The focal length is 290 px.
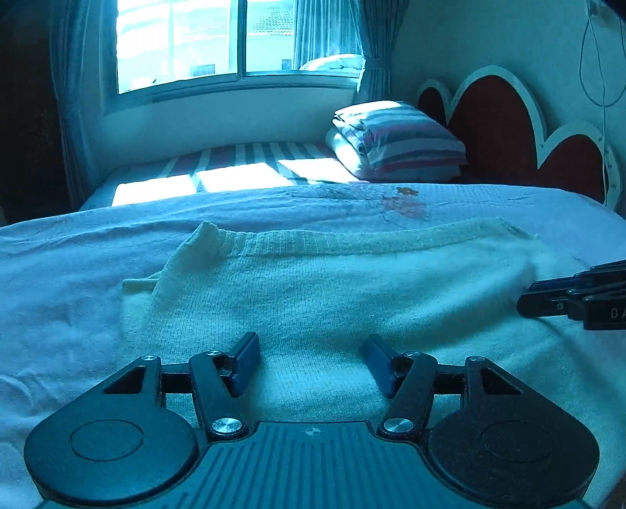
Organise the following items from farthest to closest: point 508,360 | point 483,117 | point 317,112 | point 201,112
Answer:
point 317,112
point 201,112
point 483,117
point 508,360

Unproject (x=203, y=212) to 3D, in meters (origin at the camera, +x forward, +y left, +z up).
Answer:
(0.296, 0.119, 0.063)

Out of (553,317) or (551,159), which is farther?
(551,159)

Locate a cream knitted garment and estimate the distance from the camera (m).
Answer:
(332, 289), 0.193 m

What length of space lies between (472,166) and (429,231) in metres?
1.350

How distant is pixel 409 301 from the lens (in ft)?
0.609

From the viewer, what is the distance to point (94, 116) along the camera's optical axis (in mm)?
1238

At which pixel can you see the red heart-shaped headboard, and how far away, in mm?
(504, 125), 1011 mm

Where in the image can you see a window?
[238,39]

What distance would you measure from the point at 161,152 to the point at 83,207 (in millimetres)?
696

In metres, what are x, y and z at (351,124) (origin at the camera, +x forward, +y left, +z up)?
(1.325, -0.187, 0.727)

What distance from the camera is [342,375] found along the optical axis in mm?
134

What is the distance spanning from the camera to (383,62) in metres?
1.430

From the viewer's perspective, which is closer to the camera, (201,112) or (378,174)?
(378,174)

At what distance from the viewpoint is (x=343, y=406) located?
12.1cm

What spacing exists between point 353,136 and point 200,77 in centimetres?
102.7

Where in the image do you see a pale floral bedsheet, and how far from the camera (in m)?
(78, 254), 0.231 m

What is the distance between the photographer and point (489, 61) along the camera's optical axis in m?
1.020

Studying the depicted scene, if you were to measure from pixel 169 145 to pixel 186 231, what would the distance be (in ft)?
5.387

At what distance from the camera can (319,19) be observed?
2.246 m

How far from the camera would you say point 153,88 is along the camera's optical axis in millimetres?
1324
